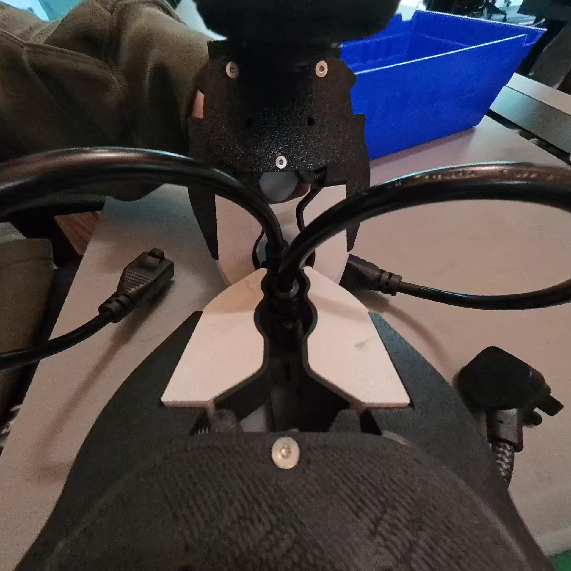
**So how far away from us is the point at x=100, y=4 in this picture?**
roughly 142mm

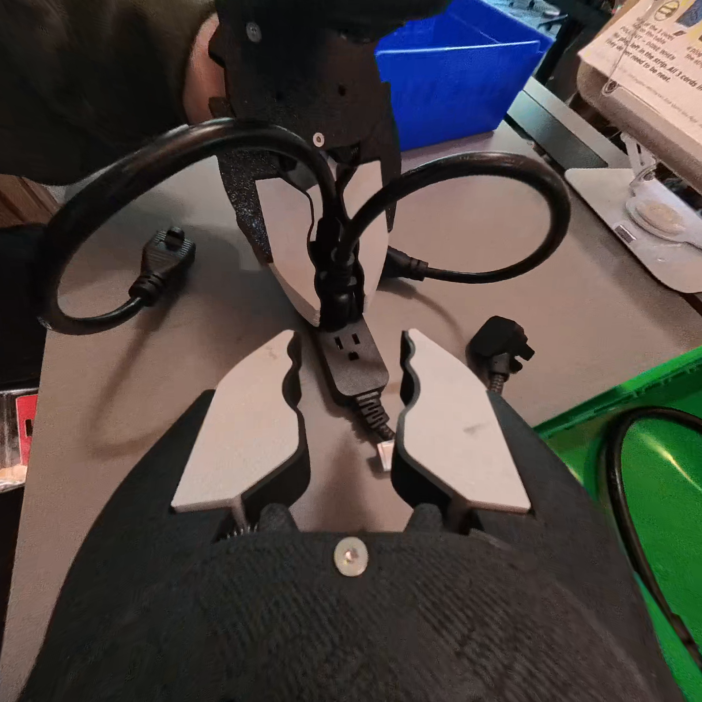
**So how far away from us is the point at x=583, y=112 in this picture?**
roughly 1640mm

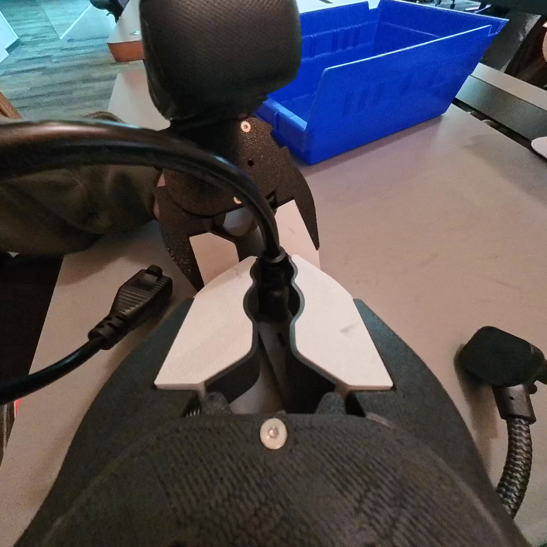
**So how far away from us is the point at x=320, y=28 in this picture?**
roughly 366mm

